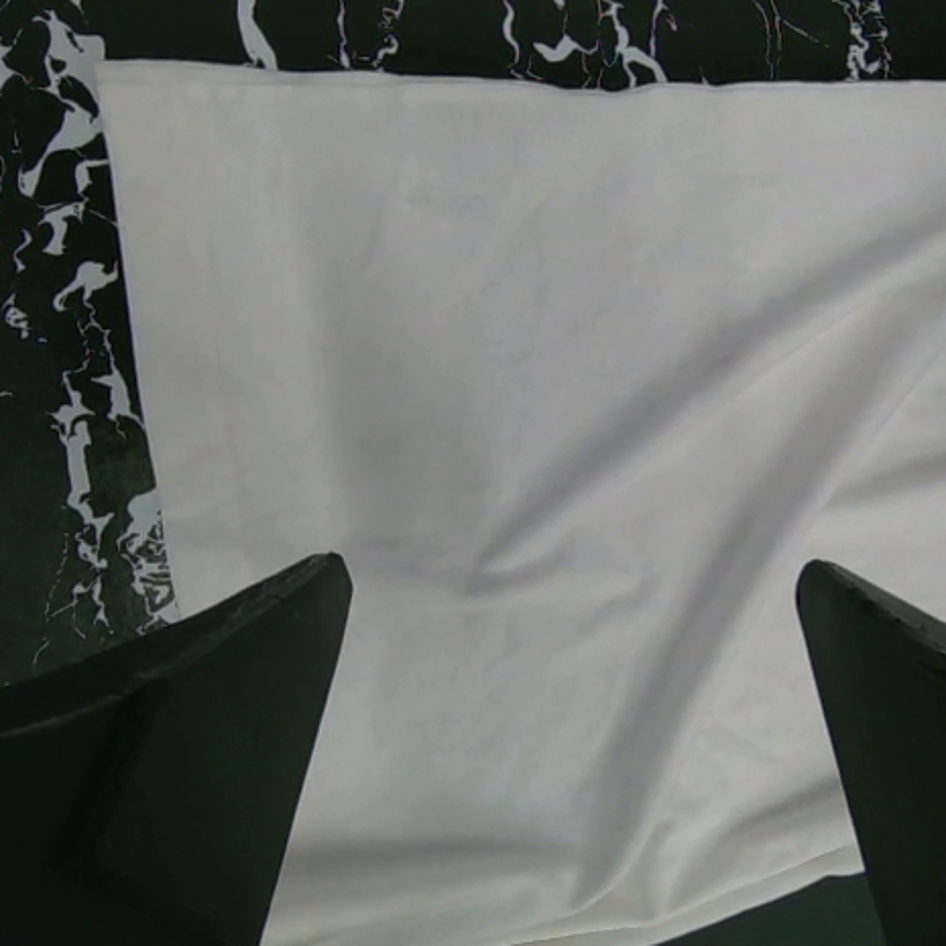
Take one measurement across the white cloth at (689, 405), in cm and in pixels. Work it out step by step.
Real span ≈ 33.9 cm
Opposite edges: (667, 88), (725, 914)
Apparent span = √((725 - 667)² + (914 - 88)²) = 828 px
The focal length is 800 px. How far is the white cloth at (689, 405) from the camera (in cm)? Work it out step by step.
Depth = focal length · real span / apparent span = 800 · 33.9 / 828 = 32.8 cm
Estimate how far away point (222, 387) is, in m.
0.273
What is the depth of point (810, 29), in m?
0.322
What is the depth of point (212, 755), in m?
0.095
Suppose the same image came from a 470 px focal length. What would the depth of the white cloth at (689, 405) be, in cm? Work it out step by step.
Depth = focal length · real span / apparent span = 470 · 33.9 / 828 = 19.2 cm
